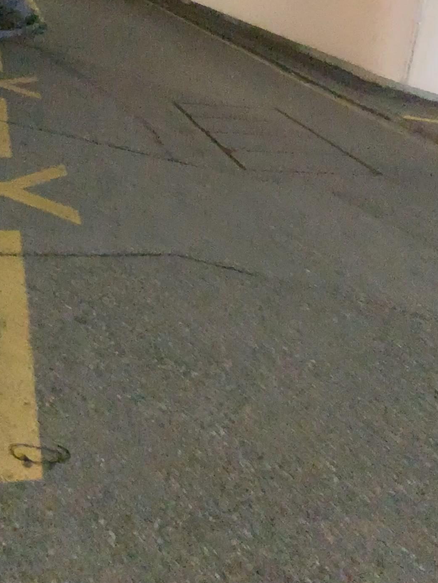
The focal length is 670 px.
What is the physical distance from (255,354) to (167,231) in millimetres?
1205

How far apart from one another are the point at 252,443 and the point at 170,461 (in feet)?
0.96

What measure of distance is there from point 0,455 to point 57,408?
280mm

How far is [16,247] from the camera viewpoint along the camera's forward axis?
3205 mm

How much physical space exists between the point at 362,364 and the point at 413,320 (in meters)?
0.56

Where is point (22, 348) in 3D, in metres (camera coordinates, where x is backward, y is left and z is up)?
(-2.47, 0.72, -0.21)

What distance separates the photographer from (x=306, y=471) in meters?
2.11

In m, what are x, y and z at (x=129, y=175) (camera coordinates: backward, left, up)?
(-4.38, 0.59, 0.77)

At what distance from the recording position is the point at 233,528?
1.86 metres

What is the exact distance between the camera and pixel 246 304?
3.05m

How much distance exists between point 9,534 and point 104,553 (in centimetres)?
25

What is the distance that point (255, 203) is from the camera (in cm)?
427

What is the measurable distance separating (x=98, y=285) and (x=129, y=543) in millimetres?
1454

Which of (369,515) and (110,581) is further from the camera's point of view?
(369,515)

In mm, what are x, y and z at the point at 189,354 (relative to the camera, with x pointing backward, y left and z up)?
(-2612, 114, -246)

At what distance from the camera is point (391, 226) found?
4305 millimetres

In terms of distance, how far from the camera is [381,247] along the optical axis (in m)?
3.93

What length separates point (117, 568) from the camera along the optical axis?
5.51ft

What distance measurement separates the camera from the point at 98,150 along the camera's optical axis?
4.76 m
